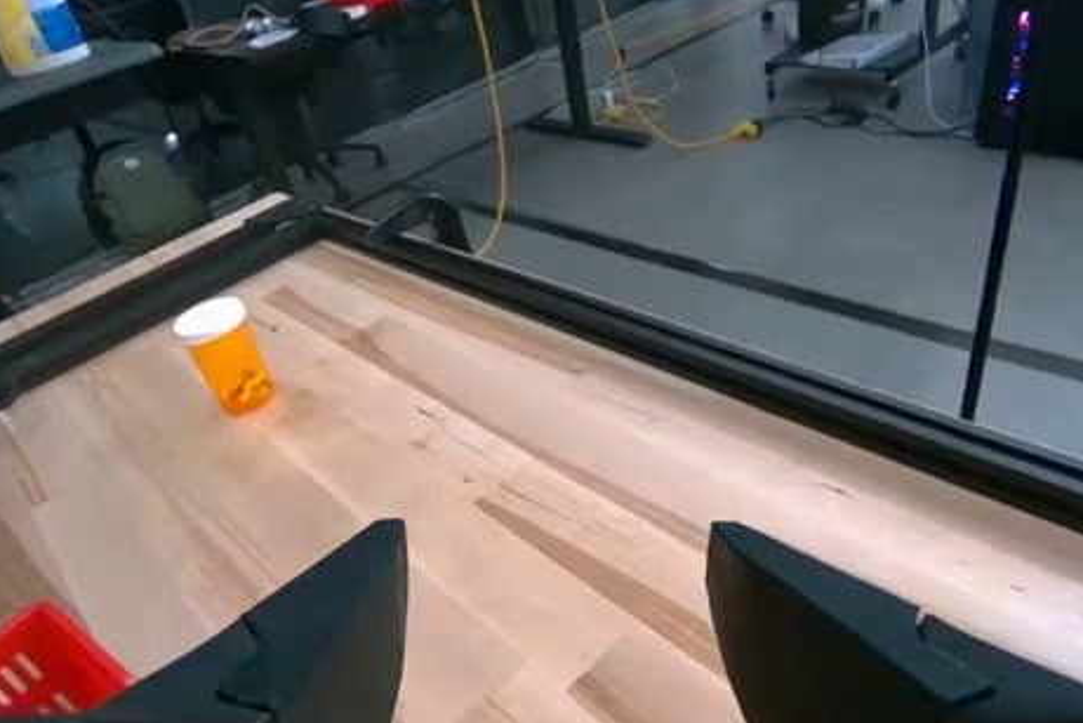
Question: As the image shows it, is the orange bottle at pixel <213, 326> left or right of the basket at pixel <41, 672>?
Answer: right

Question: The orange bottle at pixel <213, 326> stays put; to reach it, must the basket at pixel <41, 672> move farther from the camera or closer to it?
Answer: farther

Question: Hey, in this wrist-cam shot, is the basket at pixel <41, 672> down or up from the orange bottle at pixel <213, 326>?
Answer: down

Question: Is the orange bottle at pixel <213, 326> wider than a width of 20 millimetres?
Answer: yes

